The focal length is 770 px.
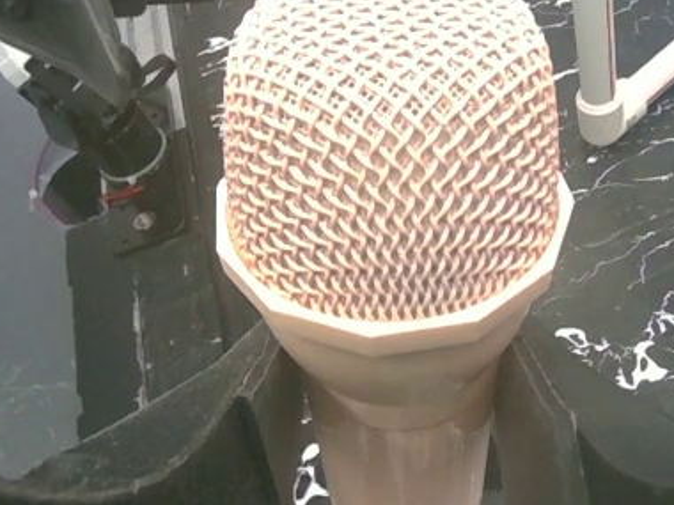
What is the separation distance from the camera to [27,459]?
1.950 feet

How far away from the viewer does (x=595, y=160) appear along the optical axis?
56.7cm

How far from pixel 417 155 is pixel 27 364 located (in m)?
0.618

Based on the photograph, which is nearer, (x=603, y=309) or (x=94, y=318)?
(x=603, y=309)

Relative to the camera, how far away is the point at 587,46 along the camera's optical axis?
1.603ft

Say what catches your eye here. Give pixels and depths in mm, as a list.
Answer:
- peach mic [387, 142]: 89 mm

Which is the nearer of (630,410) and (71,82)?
(630,410)

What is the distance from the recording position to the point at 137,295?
64.5 centimetres

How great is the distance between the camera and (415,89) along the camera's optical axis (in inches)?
3.48

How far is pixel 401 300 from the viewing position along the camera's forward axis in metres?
0.096

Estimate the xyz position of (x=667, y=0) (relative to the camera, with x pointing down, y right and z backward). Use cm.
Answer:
(-21.7, 28.5, -62.7)

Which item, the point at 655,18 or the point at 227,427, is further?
the point at 655,18

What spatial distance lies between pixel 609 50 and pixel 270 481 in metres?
0.464

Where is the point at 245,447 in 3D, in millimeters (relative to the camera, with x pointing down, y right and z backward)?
(22, -10, -89)

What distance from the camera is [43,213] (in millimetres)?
736

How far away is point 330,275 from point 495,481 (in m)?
0.405

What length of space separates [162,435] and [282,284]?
25 millimetres

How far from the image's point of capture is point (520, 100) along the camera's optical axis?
0.304ft
